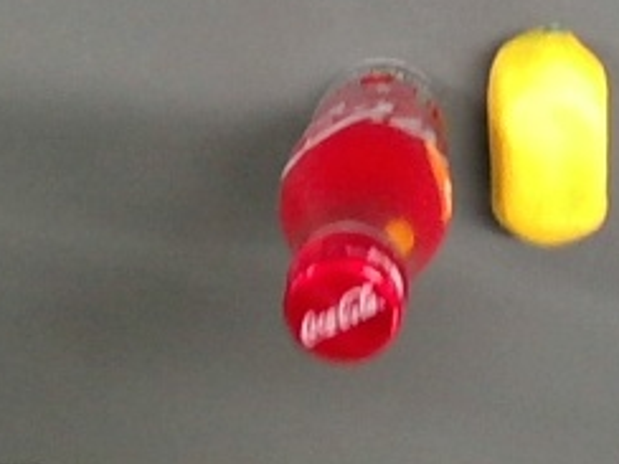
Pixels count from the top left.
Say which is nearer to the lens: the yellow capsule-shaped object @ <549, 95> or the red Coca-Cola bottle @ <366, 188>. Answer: The red Coca-Cola bottle.
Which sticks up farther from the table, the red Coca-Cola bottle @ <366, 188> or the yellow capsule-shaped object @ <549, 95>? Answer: The red Coca-Cola bottle.
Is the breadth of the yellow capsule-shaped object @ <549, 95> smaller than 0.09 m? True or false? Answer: True.
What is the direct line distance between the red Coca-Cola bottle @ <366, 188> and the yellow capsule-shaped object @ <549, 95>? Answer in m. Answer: Around 0.112 m.
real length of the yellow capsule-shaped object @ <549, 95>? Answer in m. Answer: Around 0.081 m.
